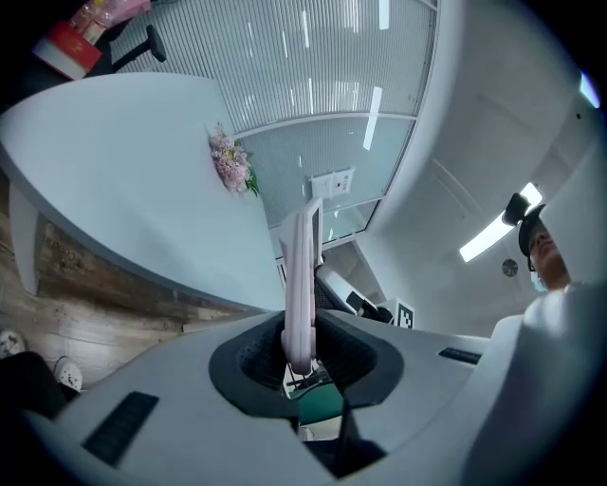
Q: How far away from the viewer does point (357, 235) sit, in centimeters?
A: The camera sees point (357, 235) at a depth of 282.5 cm.
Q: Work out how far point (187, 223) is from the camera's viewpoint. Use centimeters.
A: The camera sees point (187, 223) at a depth of 19.9 cm.
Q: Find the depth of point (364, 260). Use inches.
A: Seen from the camera, point (364, 260) lies at a depth of 107.3 in.
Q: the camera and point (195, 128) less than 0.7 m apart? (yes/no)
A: Yes.
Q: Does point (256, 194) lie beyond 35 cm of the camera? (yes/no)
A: Yes.
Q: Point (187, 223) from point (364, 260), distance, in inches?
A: The direct distance between point (187, 223) and point (364, 260) works out to 114.8 in.
